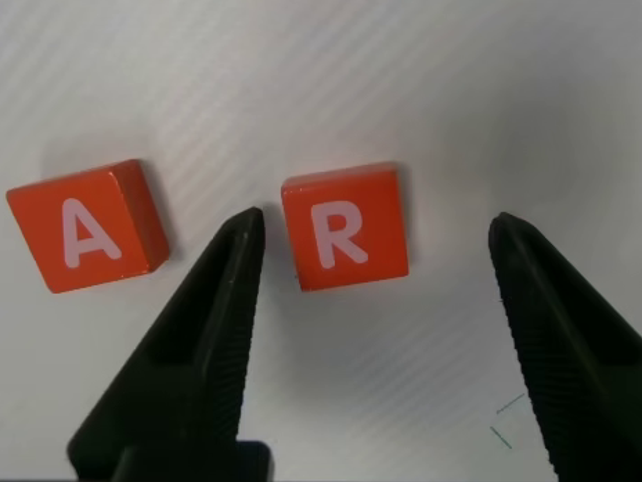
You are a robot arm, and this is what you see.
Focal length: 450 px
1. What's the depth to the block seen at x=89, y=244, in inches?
around 4.7in
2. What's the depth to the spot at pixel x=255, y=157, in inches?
around 5.0in
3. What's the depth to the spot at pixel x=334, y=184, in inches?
around 4.4in
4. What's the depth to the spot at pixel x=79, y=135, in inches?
around 4.9in
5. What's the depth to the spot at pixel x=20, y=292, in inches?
around 5.5in
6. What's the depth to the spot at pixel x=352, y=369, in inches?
around 5.7in
